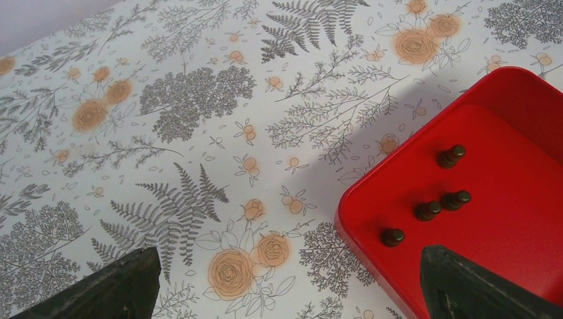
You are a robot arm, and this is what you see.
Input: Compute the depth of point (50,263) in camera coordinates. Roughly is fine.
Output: Around 27 centimeters.
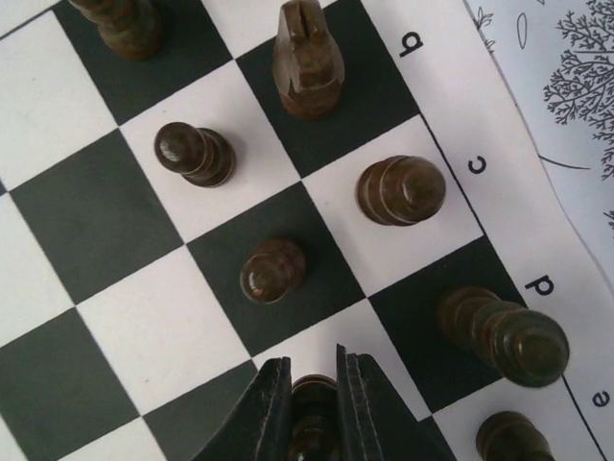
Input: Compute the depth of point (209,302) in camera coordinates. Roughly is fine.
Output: Around 12 centimeters.
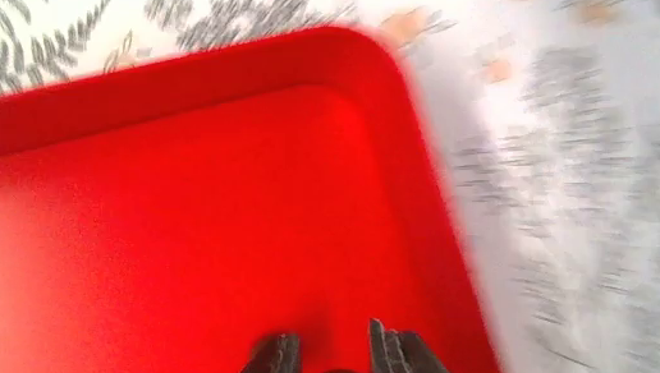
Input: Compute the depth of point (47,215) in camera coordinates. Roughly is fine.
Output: Around 18 centimeters.
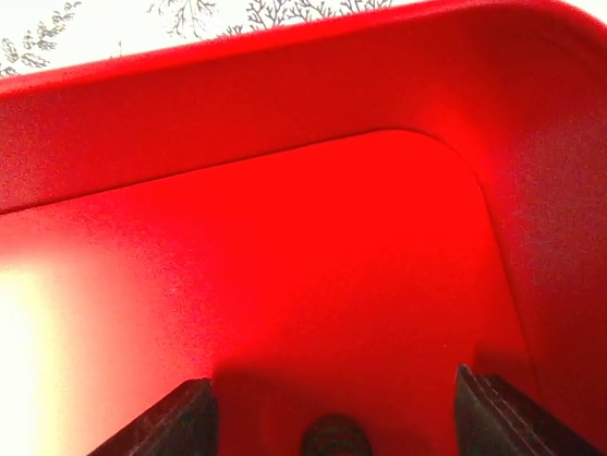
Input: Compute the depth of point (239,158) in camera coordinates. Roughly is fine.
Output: Around 10 centimeters.
